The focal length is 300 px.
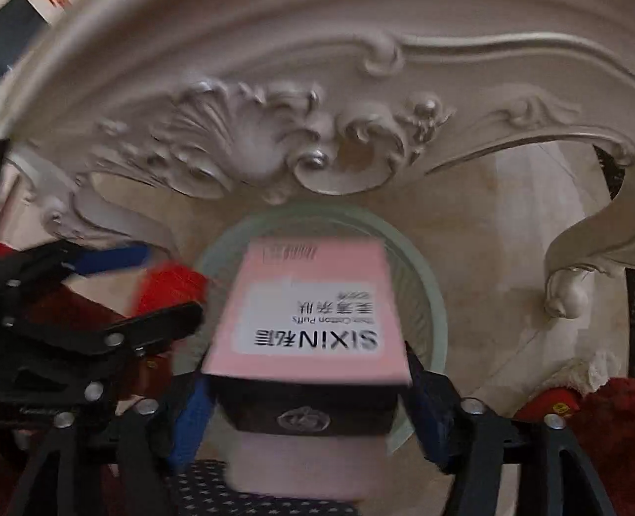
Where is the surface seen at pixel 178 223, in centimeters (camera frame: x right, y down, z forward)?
(-31.9, -8.1, 64.6)

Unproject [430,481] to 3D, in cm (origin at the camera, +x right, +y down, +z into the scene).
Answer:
(16.8, 32.3, 33.2)

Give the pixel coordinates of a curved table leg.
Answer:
(601,249)

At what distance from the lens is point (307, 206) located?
0.280 m

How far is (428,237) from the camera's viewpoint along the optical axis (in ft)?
1.591

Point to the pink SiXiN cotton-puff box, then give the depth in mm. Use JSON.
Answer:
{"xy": [310, 308], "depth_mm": 103}

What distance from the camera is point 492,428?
0.196 ft

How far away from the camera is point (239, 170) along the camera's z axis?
204 millimetres

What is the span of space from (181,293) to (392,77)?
0.170 m

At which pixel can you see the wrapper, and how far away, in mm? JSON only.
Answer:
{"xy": [172, 283], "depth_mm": 173}

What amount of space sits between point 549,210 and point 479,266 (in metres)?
0.199

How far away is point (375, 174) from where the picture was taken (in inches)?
7.84

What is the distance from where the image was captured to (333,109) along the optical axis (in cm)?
15.6

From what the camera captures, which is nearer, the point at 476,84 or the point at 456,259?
the point at 476,84

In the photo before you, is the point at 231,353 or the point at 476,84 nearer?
the point at 231,353

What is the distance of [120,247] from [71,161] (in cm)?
20.3

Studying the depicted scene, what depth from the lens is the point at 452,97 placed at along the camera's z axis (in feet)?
0.448

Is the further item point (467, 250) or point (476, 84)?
point (467, 250)

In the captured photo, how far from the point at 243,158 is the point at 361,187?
85 mm

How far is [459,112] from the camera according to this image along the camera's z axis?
5.67 inches
